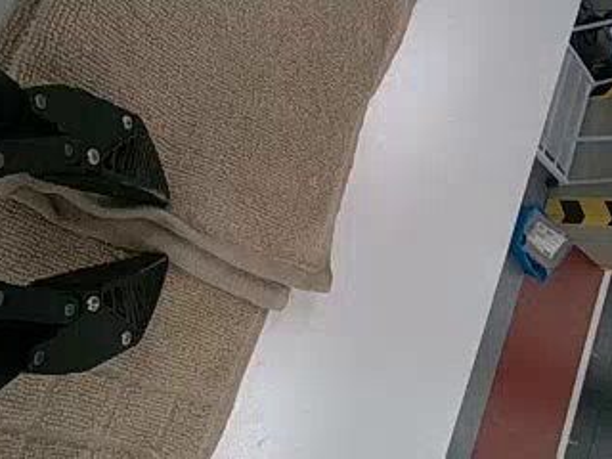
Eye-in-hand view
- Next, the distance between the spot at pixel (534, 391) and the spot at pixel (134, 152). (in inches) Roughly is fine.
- About 96 in.
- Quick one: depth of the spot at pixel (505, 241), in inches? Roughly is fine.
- About 15 in.
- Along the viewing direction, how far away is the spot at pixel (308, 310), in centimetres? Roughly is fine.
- About 26 cm.
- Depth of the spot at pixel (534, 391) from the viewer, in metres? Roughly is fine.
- About 2.10 m.
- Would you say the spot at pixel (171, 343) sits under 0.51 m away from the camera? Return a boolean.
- True
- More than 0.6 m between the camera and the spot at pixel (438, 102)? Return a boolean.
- False
